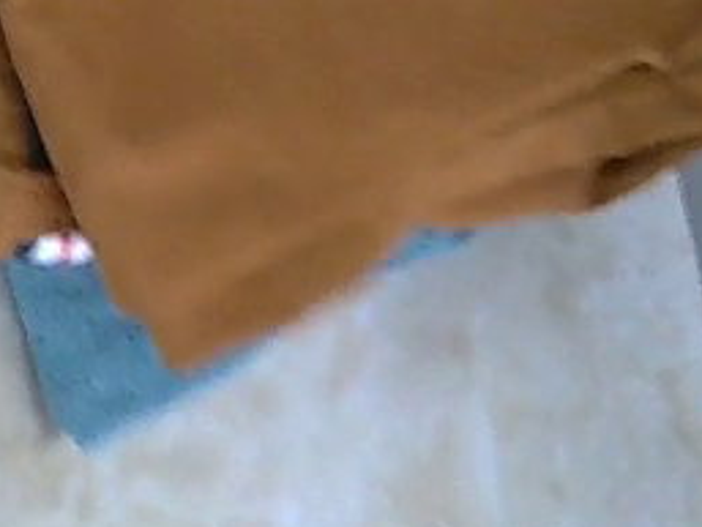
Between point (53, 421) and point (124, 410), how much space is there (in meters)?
0.02

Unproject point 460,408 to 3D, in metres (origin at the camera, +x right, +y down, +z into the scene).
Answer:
(0.033, 0.046, 0.359)

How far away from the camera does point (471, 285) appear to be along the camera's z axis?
0.38 metres

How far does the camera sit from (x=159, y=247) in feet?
0.60

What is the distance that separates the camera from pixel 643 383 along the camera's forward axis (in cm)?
48.8

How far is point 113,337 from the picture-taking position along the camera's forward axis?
209 millimetres

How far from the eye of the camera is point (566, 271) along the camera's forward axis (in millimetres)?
442

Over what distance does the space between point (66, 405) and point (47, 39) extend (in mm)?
77

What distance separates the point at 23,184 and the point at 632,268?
373mm

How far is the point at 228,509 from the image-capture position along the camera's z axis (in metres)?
0.26

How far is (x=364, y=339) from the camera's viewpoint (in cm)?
32.0

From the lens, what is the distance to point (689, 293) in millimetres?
555

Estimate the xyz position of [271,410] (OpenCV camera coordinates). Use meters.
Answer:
(-0.021, 0.038, 0.280)

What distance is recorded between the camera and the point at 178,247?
184 mm

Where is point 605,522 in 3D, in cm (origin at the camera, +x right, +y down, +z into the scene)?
(9.3, 9.7, 43.5)
